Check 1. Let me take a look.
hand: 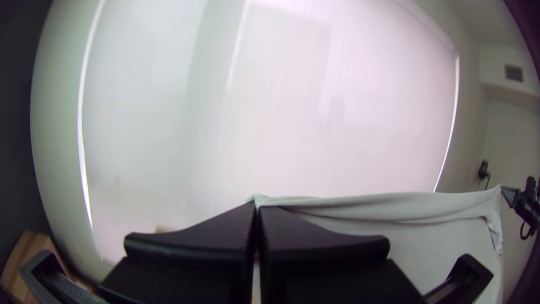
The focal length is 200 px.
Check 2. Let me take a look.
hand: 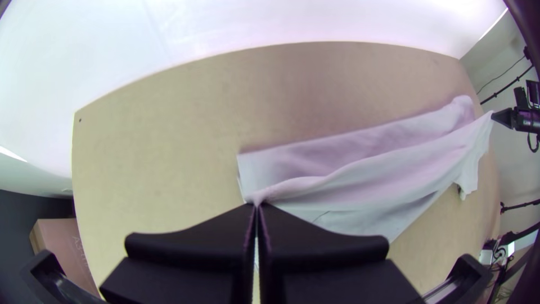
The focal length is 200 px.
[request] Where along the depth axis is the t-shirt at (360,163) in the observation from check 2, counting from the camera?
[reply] Approx. 23.1 cm
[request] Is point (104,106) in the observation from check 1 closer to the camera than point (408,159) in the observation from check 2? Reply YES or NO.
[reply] NO
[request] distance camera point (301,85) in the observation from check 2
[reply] Approx. 27.1 cm
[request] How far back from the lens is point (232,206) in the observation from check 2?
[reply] Approx. 22.9 cm
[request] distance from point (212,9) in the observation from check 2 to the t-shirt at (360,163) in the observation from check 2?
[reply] Approx. 29.1 cm
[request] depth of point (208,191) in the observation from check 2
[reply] Approx. 23.2 cm
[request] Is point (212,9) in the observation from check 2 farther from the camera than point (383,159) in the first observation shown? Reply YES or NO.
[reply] NO
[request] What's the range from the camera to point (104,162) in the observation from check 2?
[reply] Approx. 23.1 cm
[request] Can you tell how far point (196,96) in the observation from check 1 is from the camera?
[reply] Approx. 57.5 cm
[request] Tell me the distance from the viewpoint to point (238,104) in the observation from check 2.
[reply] Approx. 25.9 cm
